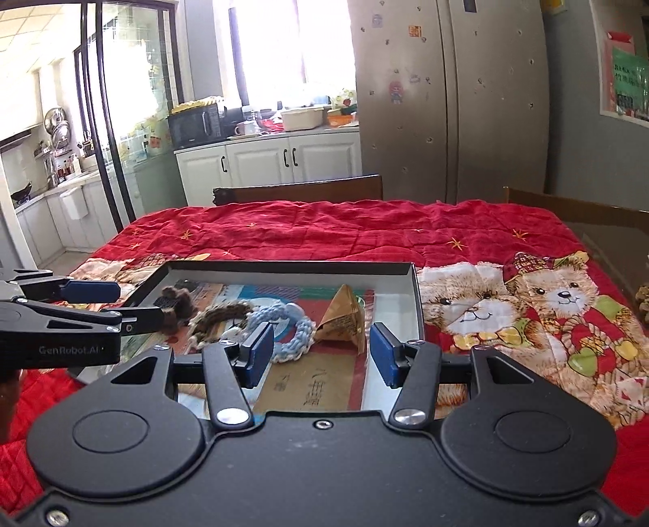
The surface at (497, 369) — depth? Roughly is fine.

The camera is 7 cm from the surface at (497, 369).

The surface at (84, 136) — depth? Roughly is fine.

The camera is 257 cm from the surface at (84, 136).

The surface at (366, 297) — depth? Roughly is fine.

The camera is 32 cm from the surface at (366, 297).

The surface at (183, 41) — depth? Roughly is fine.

The camera is 179 cm from the surface at (183, 41).

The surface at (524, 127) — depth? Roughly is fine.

The camera is 104 cm from the surface at (524, 127).

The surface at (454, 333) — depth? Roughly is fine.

The camera is 27 cm from the surface at (454, 333).

